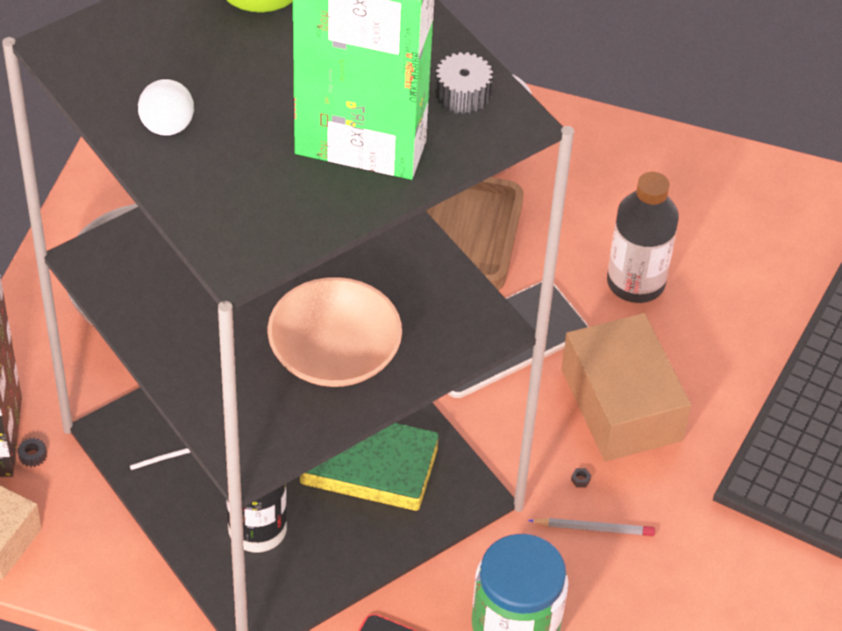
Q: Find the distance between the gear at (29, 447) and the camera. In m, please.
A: 2.06 m
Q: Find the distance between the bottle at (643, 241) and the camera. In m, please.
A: 2.12 m
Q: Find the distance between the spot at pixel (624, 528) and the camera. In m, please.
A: 2.03 m
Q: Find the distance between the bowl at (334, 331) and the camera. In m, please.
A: 1.83 m
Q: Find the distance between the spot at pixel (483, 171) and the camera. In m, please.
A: 1.62 m
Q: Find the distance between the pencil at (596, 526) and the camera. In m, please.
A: 2.03 m
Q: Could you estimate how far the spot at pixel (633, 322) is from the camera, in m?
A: 2.11 m
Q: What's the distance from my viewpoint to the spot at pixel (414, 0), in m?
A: 1.47 m
